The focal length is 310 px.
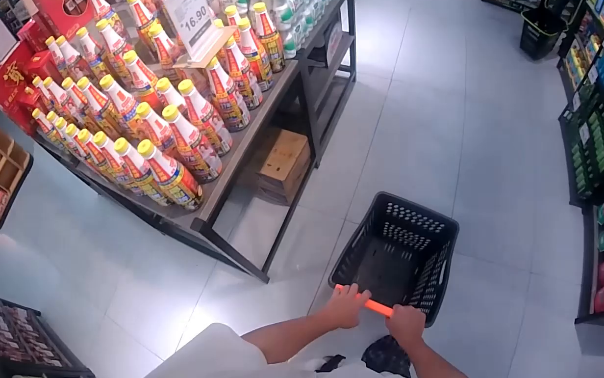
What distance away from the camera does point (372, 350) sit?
1.12m

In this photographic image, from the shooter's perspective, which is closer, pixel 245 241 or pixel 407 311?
pixel 407 311

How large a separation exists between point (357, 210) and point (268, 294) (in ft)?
2.26

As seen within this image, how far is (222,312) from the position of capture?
1596 mm

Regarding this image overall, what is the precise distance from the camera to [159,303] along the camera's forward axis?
159.7 centimetres

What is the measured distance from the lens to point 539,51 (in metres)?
2.03

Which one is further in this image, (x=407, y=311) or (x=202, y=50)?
(x=202, y=50)

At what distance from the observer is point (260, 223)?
1769 millimetres

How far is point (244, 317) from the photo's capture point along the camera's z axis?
160.2 cm

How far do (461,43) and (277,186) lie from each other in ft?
6.56

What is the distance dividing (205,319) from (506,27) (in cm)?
366.0

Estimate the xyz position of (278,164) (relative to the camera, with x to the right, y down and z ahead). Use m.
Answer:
(-0.116, -0.123, 1.529)

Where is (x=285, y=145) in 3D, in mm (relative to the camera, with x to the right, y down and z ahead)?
(-84, -223, 1569)

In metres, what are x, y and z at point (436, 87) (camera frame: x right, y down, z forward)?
(1.003, -0.743, 2.011)

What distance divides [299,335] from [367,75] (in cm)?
223.1

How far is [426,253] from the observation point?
4.645 ft

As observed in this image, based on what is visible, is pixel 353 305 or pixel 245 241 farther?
pixel 245 241

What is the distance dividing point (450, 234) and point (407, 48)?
71.42 inches

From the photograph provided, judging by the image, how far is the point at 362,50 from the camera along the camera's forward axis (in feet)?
8.35

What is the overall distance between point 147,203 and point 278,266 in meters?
0.88

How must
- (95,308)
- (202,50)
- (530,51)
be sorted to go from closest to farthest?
(202,50) < (95,308) < (530,51)

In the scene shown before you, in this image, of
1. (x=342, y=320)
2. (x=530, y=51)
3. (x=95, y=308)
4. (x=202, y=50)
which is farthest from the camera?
(x=530, y=51)

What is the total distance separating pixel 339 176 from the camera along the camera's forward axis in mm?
1833
